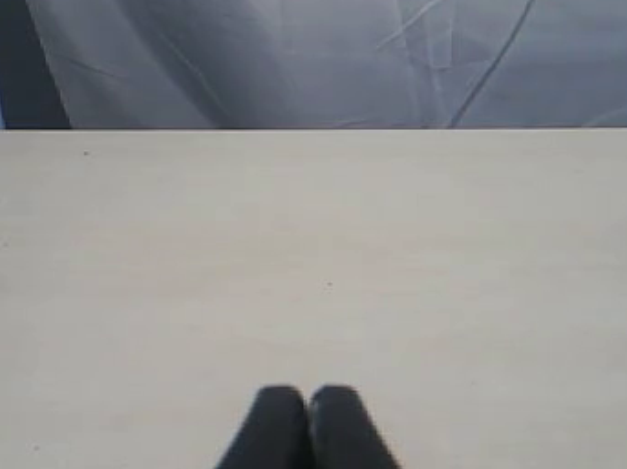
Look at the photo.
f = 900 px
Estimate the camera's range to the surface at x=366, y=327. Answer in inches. 18.1
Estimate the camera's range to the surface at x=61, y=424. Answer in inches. 15.8
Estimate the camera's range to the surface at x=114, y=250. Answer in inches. 20.8
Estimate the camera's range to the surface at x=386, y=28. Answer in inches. 30.2
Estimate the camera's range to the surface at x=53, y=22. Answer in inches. 34.1
